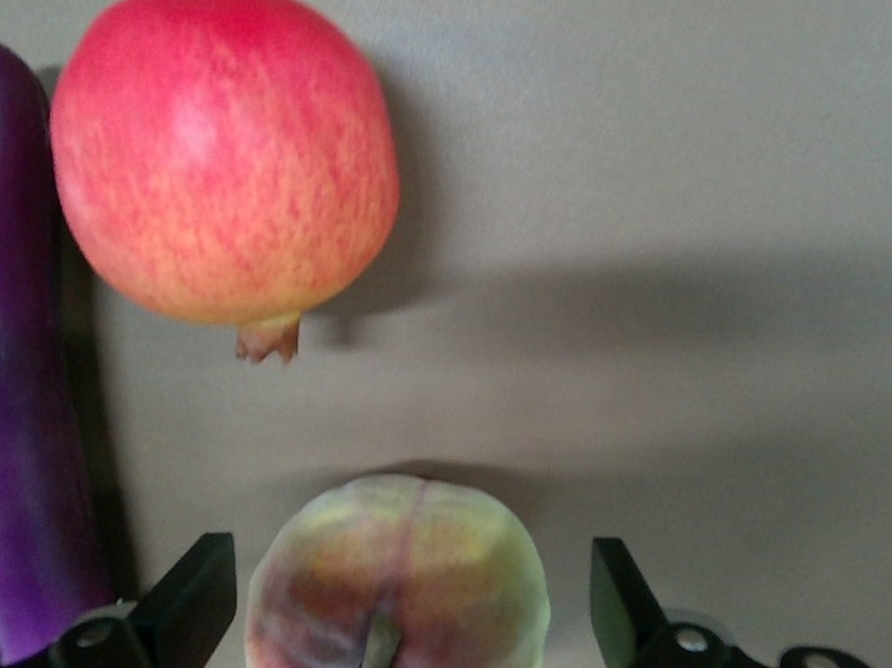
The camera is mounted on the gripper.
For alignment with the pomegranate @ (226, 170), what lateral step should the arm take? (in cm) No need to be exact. left by 3 cm
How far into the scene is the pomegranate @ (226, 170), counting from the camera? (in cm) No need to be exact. 11 cm
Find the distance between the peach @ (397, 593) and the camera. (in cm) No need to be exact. 15 cm
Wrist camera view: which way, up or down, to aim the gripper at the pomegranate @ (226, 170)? up
